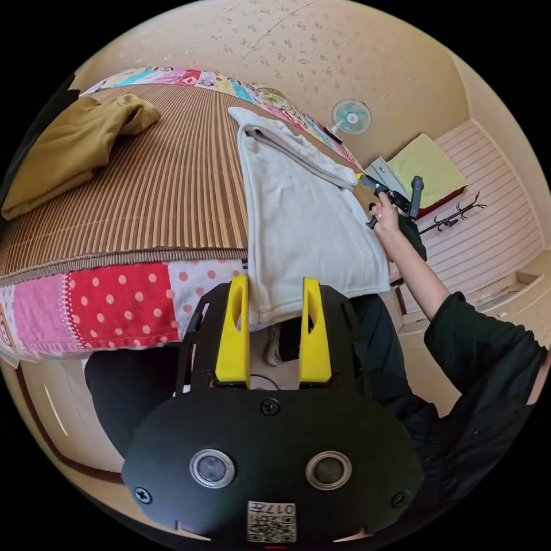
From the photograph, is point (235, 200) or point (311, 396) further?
point (235, 200)

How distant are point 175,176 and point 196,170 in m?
0.051

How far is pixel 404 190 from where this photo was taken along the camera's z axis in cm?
191.8

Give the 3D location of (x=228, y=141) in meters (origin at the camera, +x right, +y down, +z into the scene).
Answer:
(-0.144, -0.400, 0.346)

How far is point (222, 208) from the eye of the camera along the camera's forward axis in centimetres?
26.4

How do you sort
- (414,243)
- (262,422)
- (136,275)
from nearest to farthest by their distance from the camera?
(262,422) → (136,275) → (414,243)

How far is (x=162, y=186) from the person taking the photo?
0.209 metres

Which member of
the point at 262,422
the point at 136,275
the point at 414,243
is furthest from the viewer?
the point at 414,243

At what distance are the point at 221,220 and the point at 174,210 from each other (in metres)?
0.081

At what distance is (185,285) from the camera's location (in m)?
0.200

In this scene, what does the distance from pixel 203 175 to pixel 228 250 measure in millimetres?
180

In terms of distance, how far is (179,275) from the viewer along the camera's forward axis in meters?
0.196

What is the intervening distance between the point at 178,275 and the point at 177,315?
57 mm

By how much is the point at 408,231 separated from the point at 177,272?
1.232 metres

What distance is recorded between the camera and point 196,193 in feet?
0.796

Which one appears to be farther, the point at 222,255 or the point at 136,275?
the point at 222,255

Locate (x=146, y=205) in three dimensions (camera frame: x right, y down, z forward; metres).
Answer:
(-0.206, -0.118, 0.185)

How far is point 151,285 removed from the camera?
0.172 meters

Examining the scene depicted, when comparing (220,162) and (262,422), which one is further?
(220,162)

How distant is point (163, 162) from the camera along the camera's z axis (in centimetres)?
22.0

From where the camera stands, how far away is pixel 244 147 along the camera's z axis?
337mm

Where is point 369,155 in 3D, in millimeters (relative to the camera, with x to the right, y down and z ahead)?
(1576, -2202, 2038)

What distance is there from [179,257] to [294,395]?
217 millimetres
